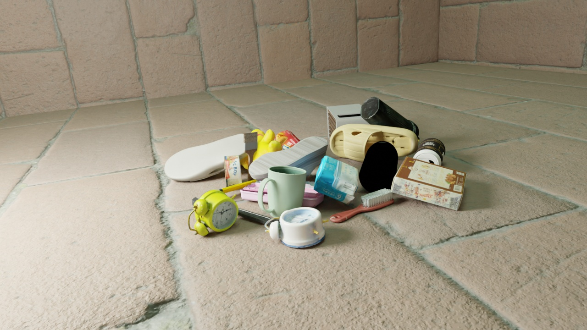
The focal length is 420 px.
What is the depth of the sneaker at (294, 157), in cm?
108.6
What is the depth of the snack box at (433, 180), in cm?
96.0
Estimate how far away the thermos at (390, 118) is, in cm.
126.4
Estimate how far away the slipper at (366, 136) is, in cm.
120.7
